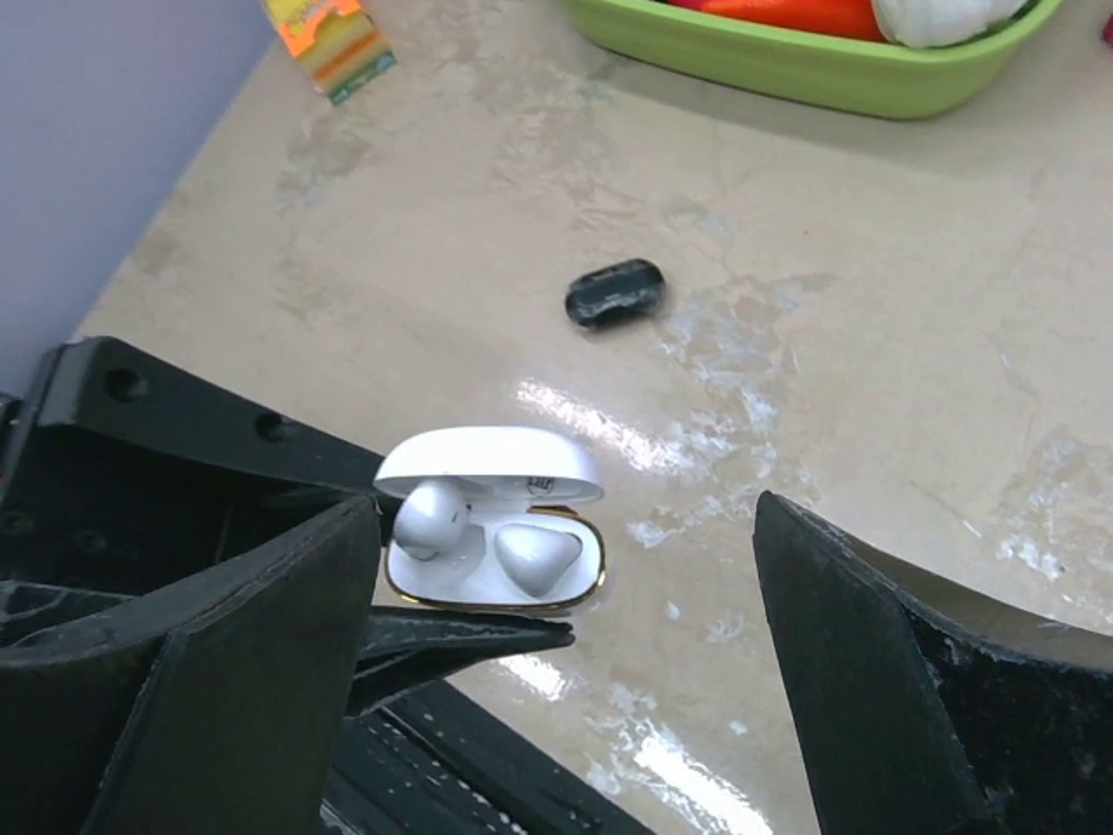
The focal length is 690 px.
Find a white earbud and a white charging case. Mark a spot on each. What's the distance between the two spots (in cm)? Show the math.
White earbud: at (534, 555), depth ≈ 14.9 cm
White charging case: at (519, 474), depth ≈ 14.4 cm
Gap across the image ≈ 1.8 cm
Depth gap = 14.9 - 14.4 = 0.5 cm
Distance = √(gap across the image² + depth gap²) = √(1.8² + 0.5²) = 1.9 cm
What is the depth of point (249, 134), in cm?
62.2
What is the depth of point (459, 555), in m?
0.157
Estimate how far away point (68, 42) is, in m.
0.544
